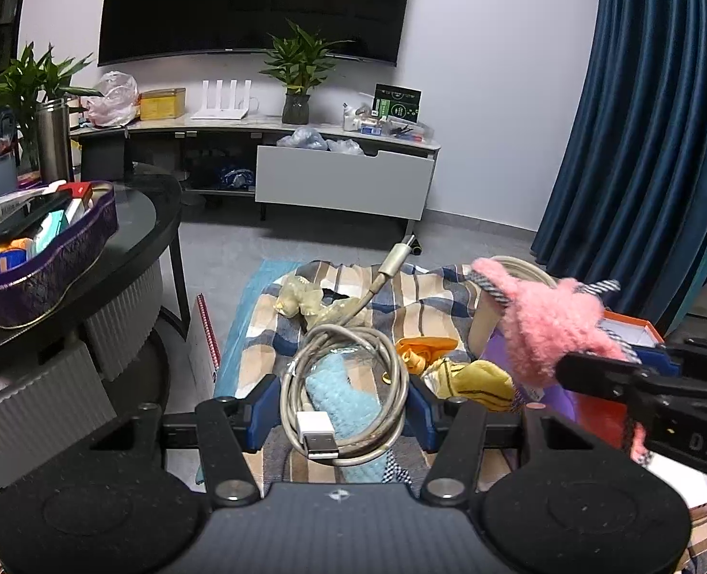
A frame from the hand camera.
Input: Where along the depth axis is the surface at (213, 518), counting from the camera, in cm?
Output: 4.7 centimetres
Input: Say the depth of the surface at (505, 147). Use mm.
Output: 1558 millimetres
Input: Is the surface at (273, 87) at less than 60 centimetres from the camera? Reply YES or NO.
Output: NO
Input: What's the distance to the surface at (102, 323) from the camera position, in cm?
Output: 40.8 centimetres
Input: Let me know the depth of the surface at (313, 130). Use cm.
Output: 113.9 centimetres
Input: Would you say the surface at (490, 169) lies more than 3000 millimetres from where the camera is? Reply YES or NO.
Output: NO
